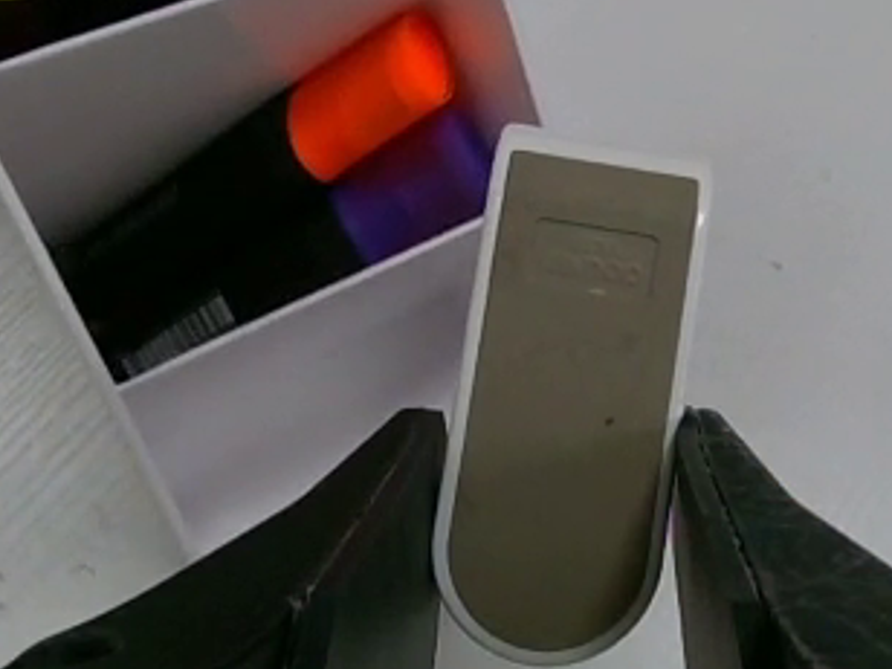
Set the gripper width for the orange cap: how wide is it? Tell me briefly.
Looks like 2.0 cm.
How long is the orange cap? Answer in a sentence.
I'd put the orange cap at 3.7 cm.
